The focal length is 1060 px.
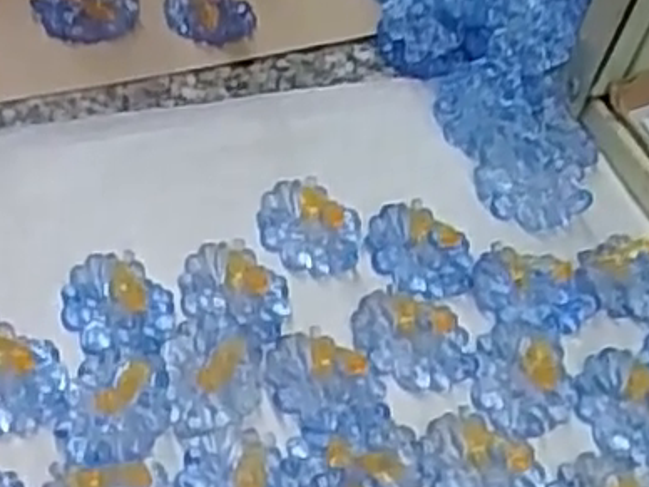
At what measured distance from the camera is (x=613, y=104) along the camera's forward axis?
1.245 feet

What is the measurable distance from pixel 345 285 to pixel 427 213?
0.038 metres

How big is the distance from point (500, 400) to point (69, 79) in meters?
0.182

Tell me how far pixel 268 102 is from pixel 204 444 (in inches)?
5.21

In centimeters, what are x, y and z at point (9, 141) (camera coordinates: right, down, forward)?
(-10.4, -3.4, 34.3)

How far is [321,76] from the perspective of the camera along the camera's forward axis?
1.270 ft

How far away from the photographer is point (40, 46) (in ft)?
1.234

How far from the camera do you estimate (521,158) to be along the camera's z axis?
36.8 cm

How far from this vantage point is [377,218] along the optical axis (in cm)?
34.5

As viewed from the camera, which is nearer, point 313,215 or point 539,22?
point 313,215

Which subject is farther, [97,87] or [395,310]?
[97,87]

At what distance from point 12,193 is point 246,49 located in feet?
0.347

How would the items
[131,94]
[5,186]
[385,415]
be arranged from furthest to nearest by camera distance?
[131,94] → [5,186] → [385,415]

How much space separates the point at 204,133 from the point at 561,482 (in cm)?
16.1

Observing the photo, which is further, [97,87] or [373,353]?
[97,87]

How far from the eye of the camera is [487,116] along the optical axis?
0.376 m

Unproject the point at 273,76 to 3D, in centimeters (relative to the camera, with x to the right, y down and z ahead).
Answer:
(-1.9, -6.0, 38.2)

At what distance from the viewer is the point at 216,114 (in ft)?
1.196

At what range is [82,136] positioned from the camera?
0.350 meters

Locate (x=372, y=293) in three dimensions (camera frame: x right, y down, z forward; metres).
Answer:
(0.014, 0.015, 0.328)

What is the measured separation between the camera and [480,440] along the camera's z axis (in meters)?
0.301

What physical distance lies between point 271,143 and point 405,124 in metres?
0.050

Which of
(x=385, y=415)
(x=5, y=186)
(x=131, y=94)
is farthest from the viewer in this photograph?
(x=131, y=94)
